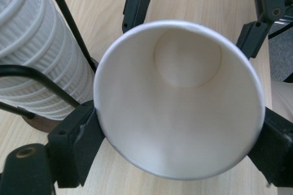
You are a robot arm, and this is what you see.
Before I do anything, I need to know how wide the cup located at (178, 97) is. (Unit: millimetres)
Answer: About 71 millimetres, judging by the image.
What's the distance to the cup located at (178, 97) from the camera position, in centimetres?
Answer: Close to 13.4 centimetres.
